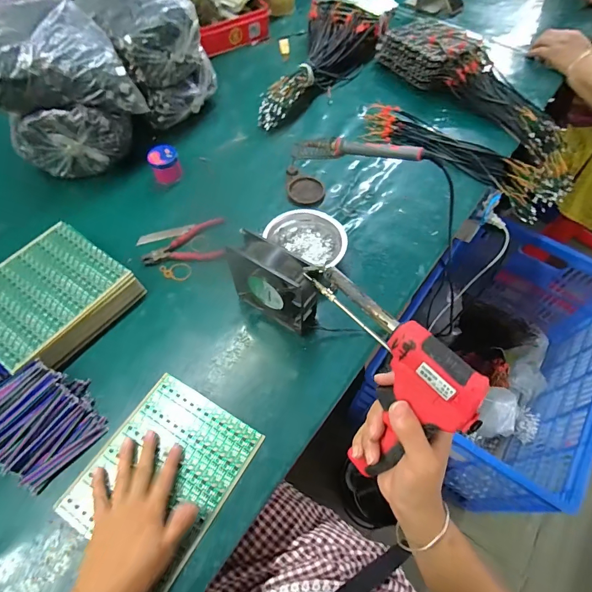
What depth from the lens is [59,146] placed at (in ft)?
1.973

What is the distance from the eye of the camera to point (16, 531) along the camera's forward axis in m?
0.390

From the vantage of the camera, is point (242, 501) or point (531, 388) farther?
point (531, 388)

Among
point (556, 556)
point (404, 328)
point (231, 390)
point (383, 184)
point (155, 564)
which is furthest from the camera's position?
point (556, 556)

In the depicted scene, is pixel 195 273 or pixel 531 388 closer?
pixel 195 273

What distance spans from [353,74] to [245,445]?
2.734 ft

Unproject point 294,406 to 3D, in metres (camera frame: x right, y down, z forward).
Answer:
(-0.003, 0.146, 0.463)

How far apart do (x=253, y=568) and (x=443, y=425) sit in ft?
1.061

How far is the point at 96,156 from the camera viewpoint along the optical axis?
649mm

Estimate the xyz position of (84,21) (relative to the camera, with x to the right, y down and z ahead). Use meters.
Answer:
(-0.331, -0.426, 0.595)

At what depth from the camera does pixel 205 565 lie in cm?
36.4

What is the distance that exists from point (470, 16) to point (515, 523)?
1.430 meters

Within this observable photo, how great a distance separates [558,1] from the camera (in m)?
1.117

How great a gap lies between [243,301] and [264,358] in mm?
93

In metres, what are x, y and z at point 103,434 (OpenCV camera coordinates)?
(-0.244, 0.177, 0.443)

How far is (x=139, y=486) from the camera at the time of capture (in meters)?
0.396

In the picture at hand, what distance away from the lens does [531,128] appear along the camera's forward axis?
0.743m

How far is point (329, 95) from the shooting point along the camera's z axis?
2.637 feet

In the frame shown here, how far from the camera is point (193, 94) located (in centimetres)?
73.7

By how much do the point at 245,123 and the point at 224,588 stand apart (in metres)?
0.809

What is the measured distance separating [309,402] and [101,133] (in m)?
0.553

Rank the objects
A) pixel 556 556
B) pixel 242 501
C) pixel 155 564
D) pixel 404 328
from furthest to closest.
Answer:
pixel 556 556 → pixel 242 501 → pixel 155 564 → pixel 404 328

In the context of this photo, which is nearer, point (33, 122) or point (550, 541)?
point (33, 122)
